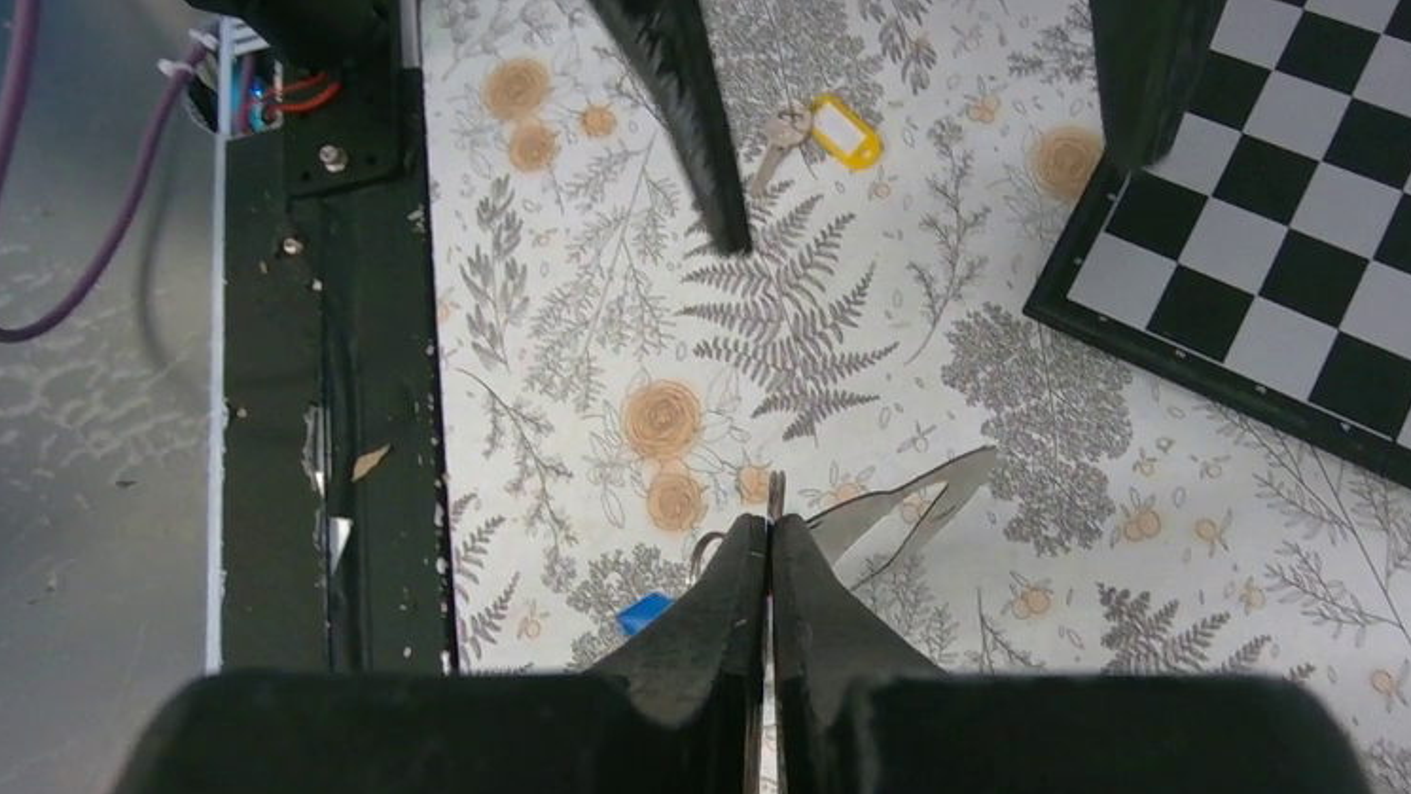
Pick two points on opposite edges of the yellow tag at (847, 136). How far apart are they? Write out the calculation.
True span: about 4.7 cm
Edge pixels: (811, 104), (876, 162)
Span in the image = sqrt((876 - 811)^2 + (162 - 104)^2) = 87 px
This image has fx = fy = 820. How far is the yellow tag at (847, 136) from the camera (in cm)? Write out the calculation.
Depth = focal length * true span / span in the image = 820 * 4.7 / 87 = 44.3 cm
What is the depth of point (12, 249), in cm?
48.4
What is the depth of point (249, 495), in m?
0.422
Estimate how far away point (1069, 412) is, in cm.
37.5
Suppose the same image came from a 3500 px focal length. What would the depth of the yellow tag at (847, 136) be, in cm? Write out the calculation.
Depth = focal length * true span / span in the image = 3500 * 4.7 / 87 = 189.1 cm
